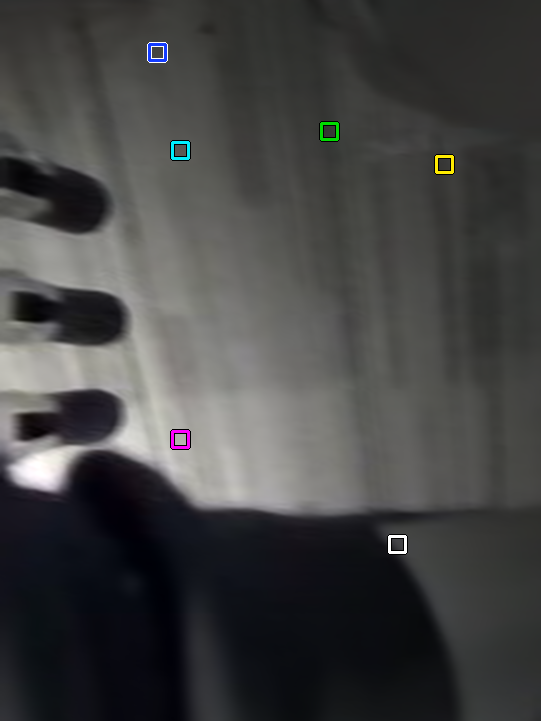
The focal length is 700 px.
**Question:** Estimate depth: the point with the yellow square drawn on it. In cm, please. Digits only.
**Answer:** 58.9

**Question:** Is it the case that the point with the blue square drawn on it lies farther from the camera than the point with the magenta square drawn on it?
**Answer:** no

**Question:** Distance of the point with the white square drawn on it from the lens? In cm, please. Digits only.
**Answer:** 6.6

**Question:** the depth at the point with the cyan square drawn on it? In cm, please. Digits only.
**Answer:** 60.4

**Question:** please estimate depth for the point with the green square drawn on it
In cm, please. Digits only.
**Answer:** 58.4

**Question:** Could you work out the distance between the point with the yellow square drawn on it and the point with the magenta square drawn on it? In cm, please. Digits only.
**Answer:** 37.7

